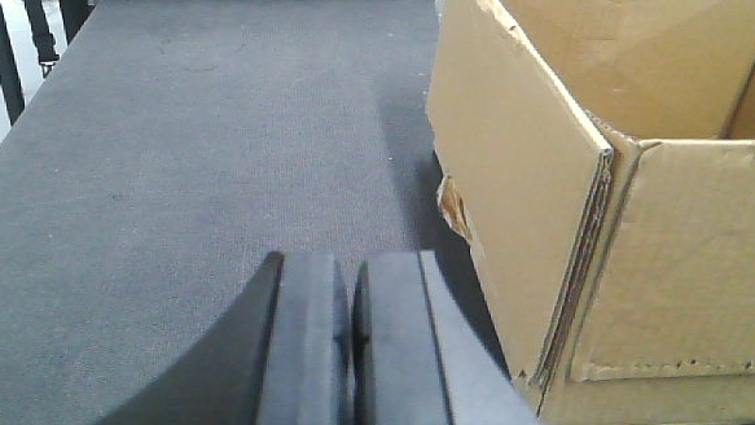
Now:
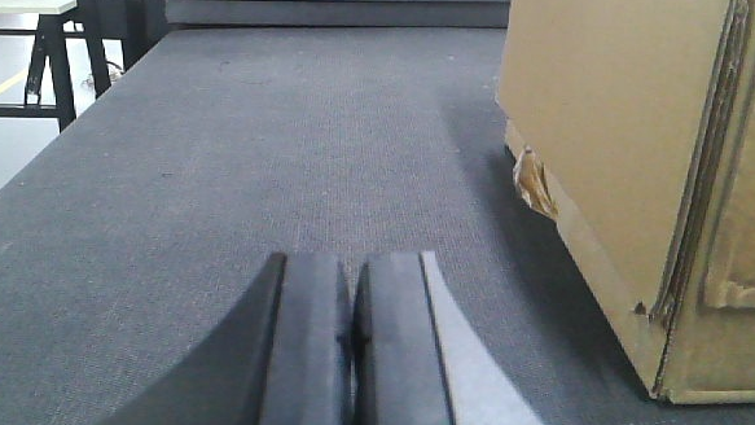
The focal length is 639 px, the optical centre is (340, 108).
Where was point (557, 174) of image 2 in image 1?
[472, 215]
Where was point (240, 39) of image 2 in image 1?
[181, 8]
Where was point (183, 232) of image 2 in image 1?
[137, 268]
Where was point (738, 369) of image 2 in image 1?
[597, 416]
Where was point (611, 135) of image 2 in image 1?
[511, 215]
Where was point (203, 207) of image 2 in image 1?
[155, 237]
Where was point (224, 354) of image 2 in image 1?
on the gripper
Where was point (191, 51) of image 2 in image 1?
[131, 24]
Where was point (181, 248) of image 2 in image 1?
[137, 287]
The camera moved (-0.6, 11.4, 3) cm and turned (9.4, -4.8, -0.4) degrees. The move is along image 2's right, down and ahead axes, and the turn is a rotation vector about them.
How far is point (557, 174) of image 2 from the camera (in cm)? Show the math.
In image 1: (472, 215)
Lens distortion: small
Corrected for the turn = (472, 215) rotated by (-9.4, 4.8, 0.4) degrees = (535, 332)
Disparity in y = 332 - 174 = 158 px
Pixels from centre = 332 - 108 = 224 px
Depth = (focal length × move down - pixels from centre × move ahead) / disparity = (639 × 11.4 - 224 × 3) / 158 = (7284.6 - 672) / 158 = 6612.6 / 158 = 41.9 cm
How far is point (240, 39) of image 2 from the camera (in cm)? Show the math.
In image 1: (181, 8)
Lens distortion: small
Corrected for the turn = (181, 8) rotated by (-9.4, 4.8, 0.4) degrees = (239, 114)
Disparity in y = 114 - 39 = 75 px
Pixels from centre = 114 - 108 = 6 px
Depth = (focal length × move down - pixels from centre × move ahead) / disparity = (639 × 11.4 - 6 × 3) / 75 = (7284.6 - 18) / 75 = 7266.6 / 75 = 96.9 cm
